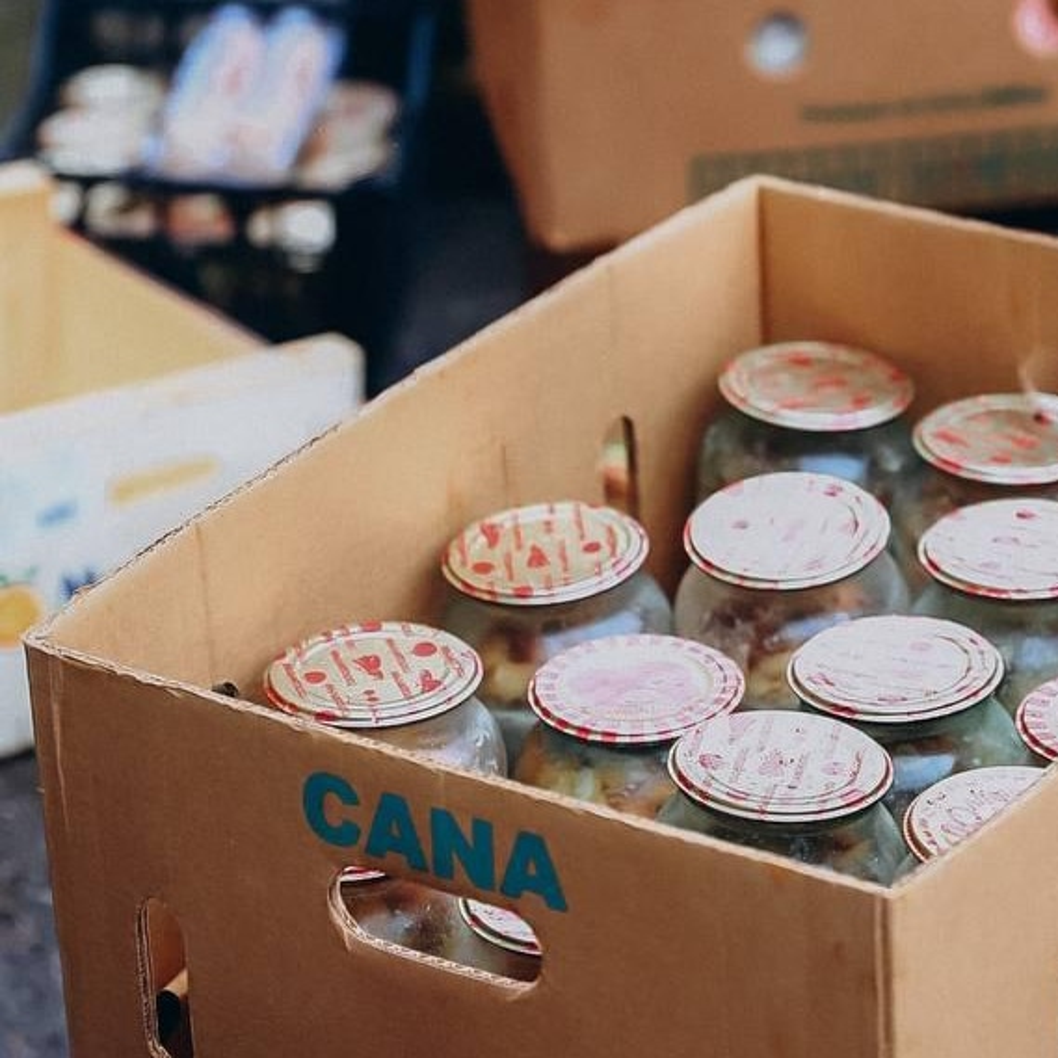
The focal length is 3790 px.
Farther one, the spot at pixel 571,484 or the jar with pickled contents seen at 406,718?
the spot at pixel 571,484

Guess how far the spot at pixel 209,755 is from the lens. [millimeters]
about 1497 mm

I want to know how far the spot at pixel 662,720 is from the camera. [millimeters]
about 1618 mm

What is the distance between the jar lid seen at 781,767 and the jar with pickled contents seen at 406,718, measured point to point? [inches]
about 7.1 in

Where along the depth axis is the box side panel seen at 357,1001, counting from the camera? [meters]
about 1.508 m

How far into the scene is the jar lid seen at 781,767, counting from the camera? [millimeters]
about 1547 mm

